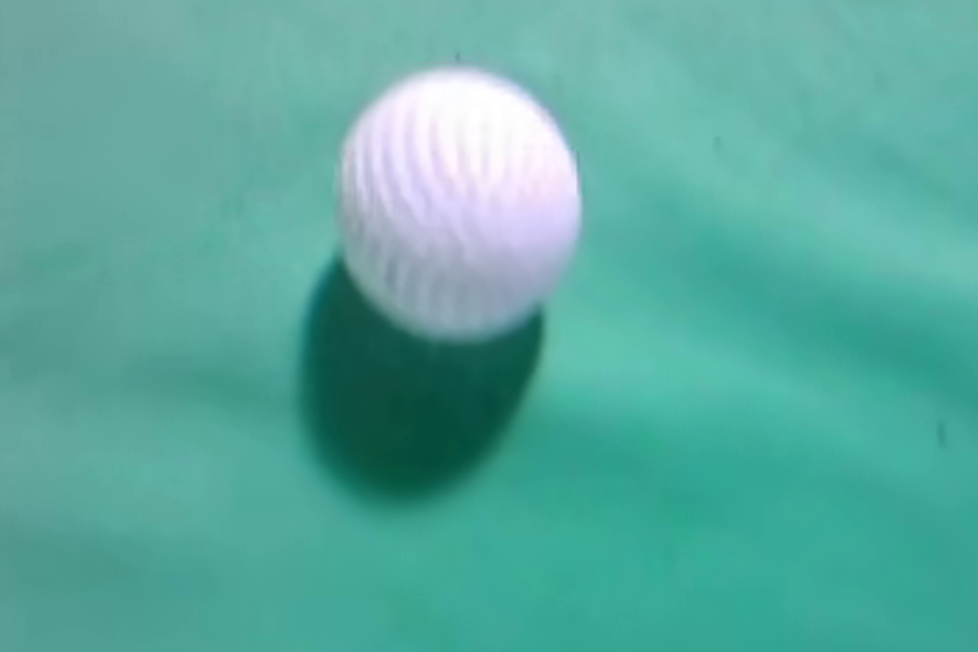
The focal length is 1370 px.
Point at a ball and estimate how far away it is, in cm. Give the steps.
Location: (458, 204)
Edge pixels: (459, 68), (459, 344)
Size in the image = 344 - 68 = 276 px
Real size ≈ 4.2 cm
Depth = focal length · real size / size in the image = 1370 · 4.2 / 276 = 20.8 cm
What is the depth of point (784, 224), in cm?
24.7
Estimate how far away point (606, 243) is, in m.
0.244
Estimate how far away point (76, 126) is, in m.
0.241
